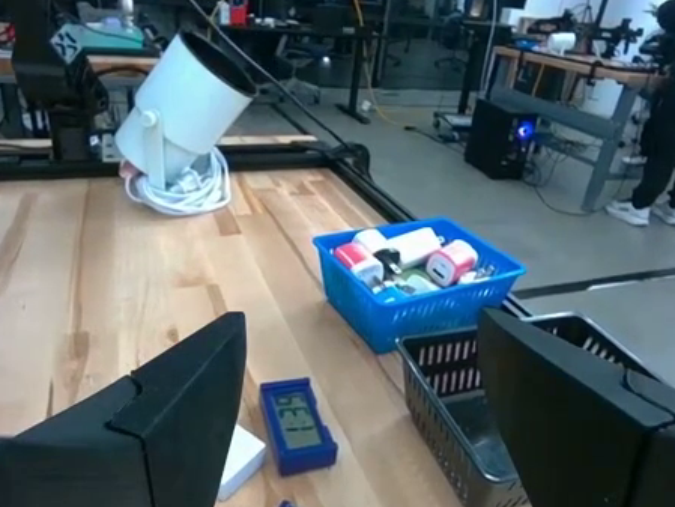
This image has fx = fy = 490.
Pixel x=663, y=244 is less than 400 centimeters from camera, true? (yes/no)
yes
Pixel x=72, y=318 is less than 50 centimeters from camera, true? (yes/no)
yes
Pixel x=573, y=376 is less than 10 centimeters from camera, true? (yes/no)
yes
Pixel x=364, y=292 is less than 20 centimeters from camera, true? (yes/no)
no
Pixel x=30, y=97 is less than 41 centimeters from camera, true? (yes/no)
no
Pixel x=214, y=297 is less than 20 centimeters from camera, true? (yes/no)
no
